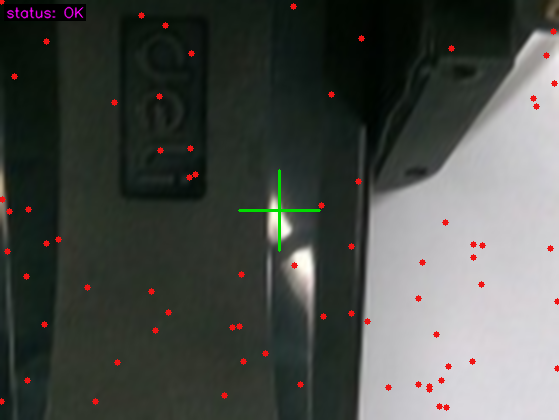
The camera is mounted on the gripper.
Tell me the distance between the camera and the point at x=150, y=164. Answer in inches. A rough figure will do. 3
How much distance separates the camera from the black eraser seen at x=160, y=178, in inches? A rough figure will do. 3
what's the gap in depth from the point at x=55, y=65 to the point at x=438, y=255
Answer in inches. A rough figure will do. 2
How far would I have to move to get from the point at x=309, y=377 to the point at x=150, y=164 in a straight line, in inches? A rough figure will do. 1
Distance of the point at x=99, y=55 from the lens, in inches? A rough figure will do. 3
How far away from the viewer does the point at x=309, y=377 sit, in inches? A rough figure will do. 3
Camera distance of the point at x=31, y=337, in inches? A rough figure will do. 3
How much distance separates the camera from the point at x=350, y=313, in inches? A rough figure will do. 3
